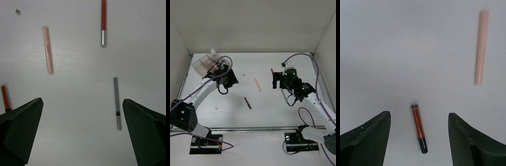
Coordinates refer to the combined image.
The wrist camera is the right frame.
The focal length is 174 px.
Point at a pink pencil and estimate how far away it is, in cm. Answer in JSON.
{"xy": [481, 47], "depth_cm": 30.3}
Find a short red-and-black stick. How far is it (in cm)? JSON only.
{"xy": [419, 128], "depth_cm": 30.3}
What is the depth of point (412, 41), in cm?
25.1
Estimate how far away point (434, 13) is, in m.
0.251
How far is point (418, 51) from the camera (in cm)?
26.1
